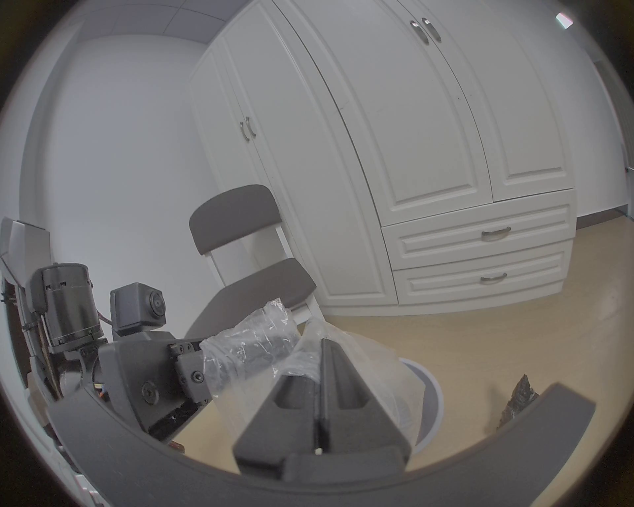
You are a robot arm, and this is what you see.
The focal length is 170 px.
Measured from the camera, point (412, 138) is 0.421 metres away.
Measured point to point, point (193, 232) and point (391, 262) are 0.813 metres apart.
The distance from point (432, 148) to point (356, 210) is 0.330 metres.
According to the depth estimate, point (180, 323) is 0.783 metres from the camera.
